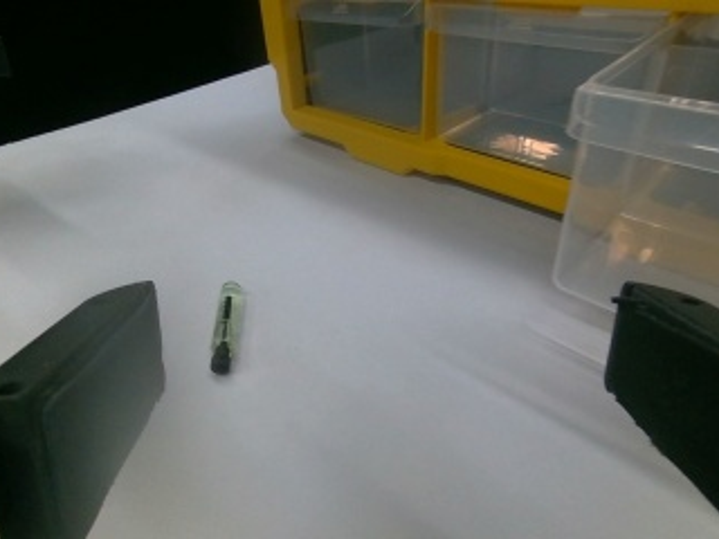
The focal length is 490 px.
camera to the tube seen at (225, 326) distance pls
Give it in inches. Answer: around 8.5 in
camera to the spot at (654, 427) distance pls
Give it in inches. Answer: around 3.3 in
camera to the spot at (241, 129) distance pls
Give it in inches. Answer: around 16.3 in
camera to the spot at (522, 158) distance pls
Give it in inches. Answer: around 11.0 in
